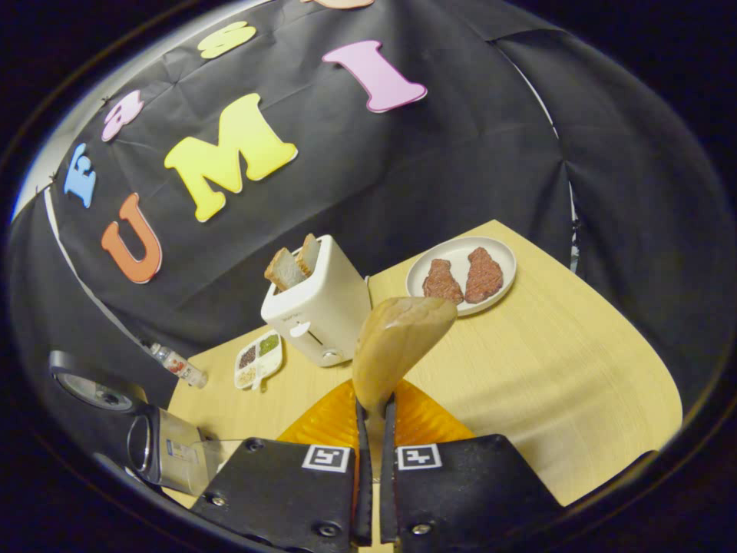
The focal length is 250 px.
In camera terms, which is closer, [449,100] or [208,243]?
[449,100]

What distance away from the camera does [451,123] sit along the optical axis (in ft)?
1.608

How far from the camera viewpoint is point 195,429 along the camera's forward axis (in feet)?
1.137

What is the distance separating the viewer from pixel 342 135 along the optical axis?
509 millimetres

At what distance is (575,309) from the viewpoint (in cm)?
24.8

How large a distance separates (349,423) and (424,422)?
0.032 metres

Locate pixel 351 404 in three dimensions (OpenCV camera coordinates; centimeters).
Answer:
(-0.8, 7.0, 10.5)

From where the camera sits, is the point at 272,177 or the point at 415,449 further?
the point at 272,177

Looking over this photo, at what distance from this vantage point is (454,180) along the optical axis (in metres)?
0.573

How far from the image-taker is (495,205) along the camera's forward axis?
1.993 feet

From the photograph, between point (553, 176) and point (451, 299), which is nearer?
point (451, 299)

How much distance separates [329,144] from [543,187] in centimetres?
63.6

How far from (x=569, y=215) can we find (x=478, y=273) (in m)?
0.593

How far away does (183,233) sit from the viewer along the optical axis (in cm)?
58.8

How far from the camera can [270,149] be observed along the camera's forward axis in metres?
0.516

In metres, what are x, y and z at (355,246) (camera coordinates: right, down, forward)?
(-0.034, -0.092, 0.655)

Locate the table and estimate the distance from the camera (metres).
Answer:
[566, 369], 0.197 metres

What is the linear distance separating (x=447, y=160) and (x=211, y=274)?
77.2 centimetres
